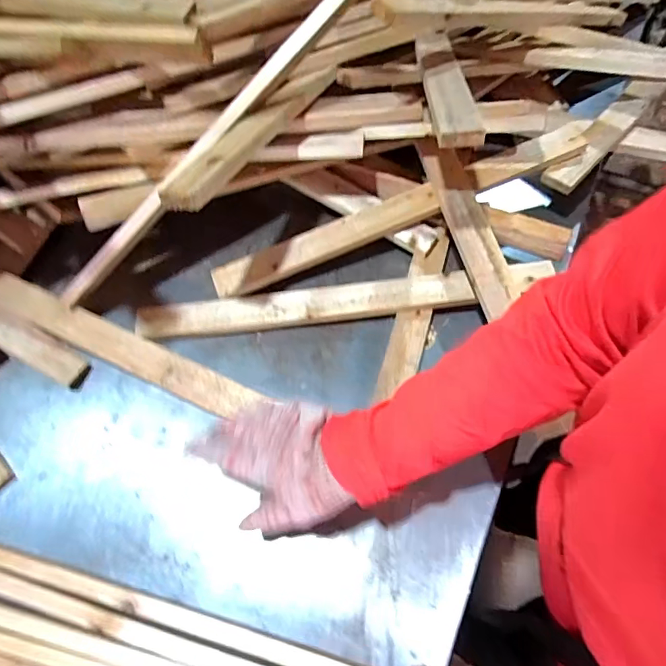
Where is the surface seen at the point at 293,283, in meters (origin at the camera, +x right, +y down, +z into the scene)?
(-0.049, -0.061, 0.593)

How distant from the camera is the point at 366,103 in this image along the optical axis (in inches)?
22.22

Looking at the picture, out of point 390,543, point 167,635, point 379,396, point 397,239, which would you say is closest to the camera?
point 167,635

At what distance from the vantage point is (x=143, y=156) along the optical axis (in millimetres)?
553

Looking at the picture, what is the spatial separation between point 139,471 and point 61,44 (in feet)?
1.461

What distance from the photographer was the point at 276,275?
576 mm

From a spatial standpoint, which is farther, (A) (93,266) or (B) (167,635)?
(A) (93,266)

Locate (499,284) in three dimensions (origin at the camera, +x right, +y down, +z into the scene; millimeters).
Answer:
(177, -52, 511)

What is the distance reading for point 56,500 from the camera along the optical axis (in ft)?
1.606

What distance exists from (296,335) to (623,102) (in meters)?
0.530

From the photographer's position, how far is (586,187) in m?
0.627

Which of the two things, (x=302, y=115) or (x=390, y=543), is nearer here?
(x=390, y=543)

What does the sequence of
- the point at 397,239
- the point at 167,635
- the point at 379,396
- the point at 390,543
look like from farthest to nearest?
the point at 397,239 → the point at 379,396 → the point at 390,543 → the point at 167,635

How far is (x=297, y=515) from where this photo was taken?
15.71 inches

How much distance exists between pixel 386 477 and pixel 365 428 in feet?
0.143

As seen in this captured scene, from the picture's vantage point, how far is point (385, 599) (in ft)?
1.469

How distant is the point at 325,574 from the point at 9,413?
390 mm

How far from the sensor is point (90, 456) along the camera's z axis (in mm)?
509

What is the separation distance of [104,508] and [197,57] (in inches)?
18.49

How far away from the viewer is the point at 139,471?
50.4cm

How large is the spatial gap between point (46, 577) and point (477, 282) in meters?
0.506

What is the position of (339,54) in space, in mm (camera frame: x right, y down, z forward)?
(9, -347, 599)
